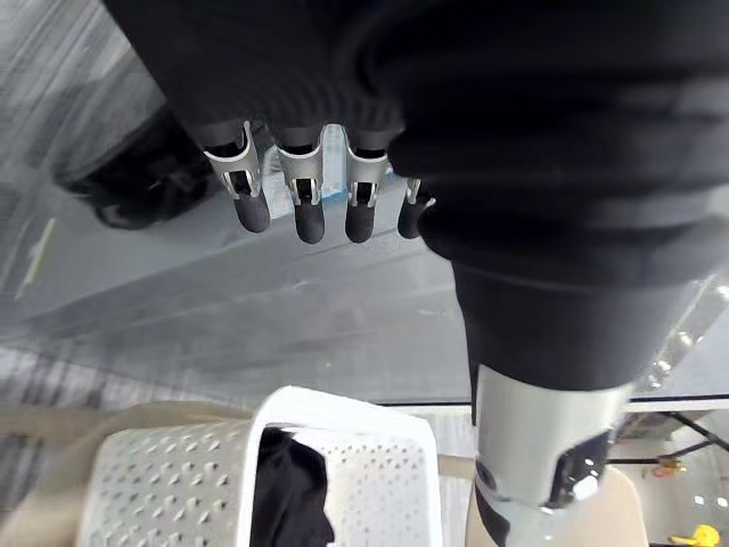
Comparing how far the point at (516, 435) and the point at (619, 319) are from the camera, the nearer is the point at (619, 319).
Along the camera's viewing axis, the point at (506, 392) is 75 millimeters out.
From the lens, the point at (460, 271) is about 65 millimeters away.
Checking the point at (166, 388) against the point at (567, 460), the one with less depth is the point at (567, 460).
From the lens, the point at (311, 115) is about 68 millimeters away.
